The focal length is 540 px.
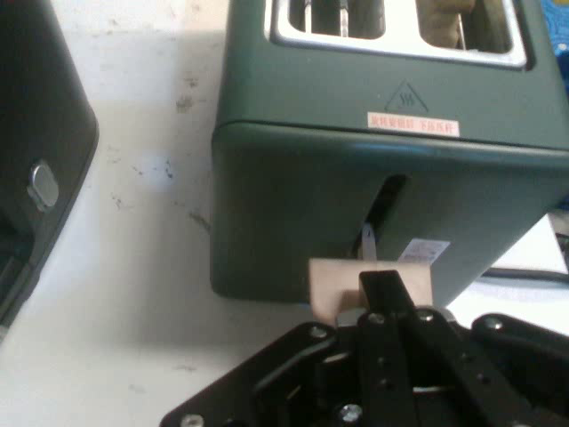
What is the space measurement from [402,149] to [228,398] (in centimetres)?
9.9

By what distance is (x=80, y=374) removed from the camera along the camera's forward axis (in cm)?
27.4

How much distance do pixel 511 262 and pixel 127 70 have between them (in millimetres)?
282

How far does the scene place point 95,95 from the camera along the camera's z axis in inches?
14.16

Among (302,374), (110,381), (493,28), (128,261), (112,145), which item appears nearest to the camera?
(302,374)

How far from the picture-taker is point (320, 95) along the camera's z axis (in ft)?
0.58

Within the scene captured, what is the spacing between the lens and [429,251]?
230 mm

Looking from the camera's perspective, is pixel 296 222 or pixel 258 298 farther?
pixel 258 298

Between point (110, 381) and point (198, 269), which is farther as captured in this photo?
point (198, 269)

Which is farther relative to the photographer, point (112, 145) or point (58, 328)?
point (112, 145)

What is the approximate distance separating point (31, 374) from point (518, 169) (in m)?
0.24

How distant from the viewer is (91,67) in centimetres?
37.1

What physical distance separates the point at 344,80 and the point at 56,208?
0.619 feet

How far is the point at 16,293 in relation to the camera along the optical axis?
27.6cm

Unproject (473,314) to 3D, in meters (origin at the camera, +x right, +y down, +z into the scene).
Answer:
(0.109, 0.059, 0.315)

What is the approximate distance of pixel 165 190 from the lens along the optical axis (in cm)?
33.1

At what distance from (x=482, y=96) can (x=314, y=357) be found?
11.0 cm

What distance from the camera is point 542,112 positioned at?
0.607ft

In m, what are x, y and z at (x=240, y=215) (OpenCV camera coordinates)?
(-0.018, 0.001, 0.210)

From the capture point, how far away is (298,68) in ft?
0.60

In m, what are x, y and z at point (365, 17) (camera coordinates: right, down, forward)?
(0.032, -0.078, 0.215)

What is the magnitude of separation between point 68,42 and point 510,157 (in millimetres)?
320

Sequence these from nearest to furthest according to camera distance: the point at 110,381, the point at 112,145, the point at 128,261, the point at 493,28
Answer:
1. the point at 493,28
2. the point at 110,381
3. the point at 128,261
4. the point at 112,145
